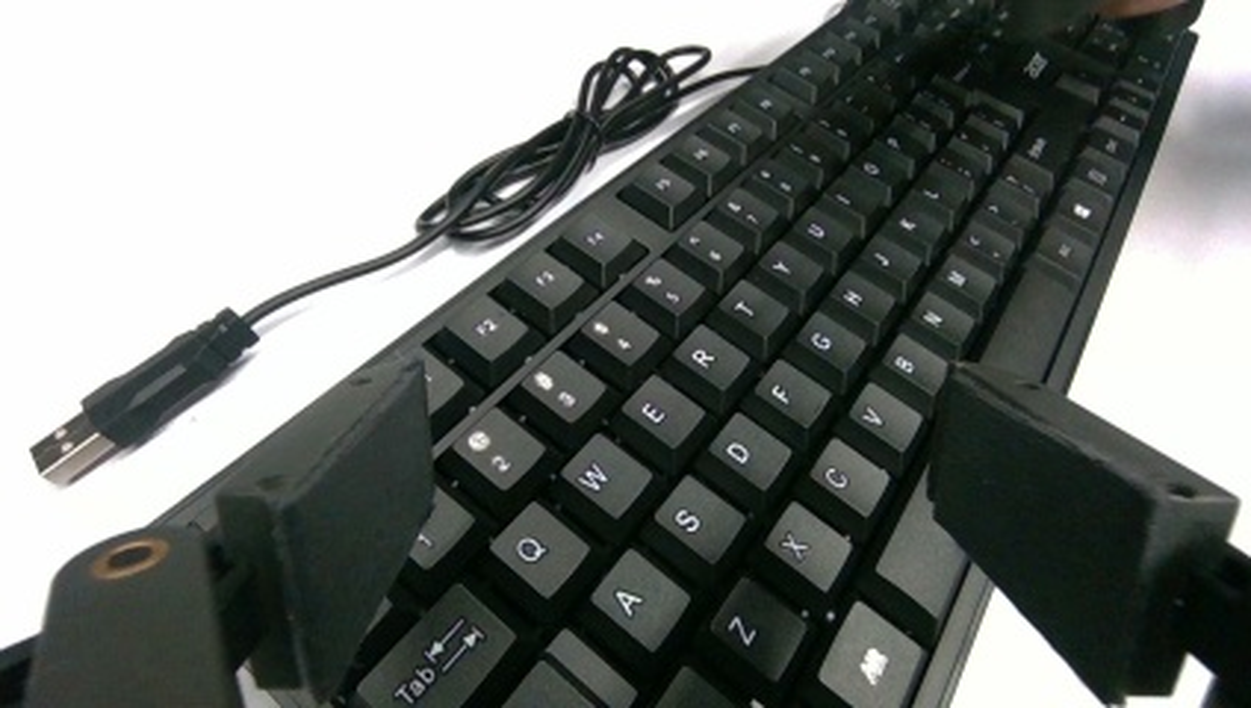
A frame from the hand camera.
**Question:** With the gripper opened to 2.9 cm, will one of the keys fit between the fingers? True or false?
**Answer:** true

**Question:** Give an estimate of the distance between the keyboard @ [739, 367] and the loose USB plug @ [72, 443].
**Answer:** 13.9 cm

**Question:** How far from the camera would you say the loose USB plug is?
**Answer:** 12.8 cm

